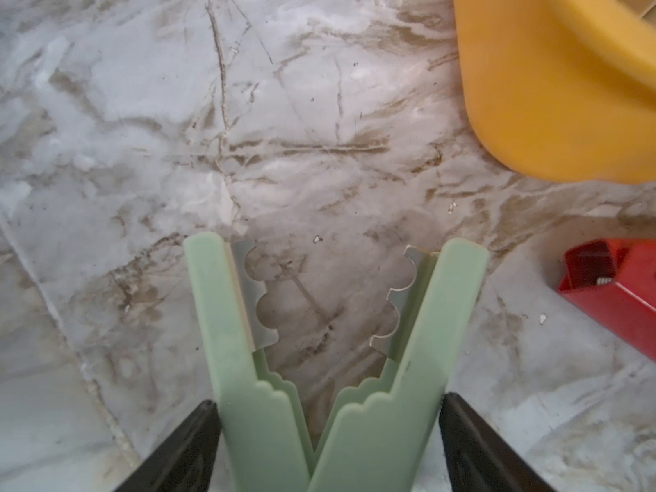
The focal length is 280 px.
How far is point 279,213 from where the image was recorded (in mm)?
131

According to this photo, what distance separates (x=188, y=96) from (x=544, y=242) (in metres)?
0.185

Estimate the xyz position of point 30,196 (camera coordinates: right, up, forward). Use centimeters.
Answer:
(-14.8, 2.3, 13.5)

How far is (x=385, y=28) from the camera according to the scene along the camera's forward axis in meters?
0.150

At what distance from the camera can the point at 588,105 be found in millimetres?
78

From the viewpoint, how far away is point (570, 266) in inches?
4.63

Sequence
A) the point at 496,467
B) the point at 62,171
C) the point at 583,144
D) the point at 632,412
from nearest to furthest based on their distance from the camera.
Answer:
1. the point at 496,467
2. the point at 583,144
3. the point at 632,412
4. the point at 62,171

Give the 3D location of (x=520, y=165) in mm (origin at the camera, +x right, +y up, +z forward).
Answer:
(78, 30, 114)

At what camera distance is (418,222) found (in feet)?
0.423

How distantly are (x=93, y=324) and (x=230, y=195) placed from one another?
0.270ft

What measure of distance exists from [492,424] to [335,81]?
0.537 feet

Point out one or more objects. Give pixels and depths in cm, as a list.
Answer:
- box [574, 106]: 8.1 cm

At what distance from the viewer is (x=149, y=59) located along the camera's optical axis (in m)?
0.149

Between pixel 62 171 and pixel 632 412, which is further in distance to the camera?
pixel 62 171

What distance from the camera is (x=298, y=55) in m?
0.148

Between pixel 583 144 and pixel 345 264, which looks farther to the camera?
pixel 345 264

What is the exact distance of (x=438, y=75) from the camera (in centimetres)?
14.4

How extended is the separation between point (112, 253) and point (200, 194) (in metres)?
0.048
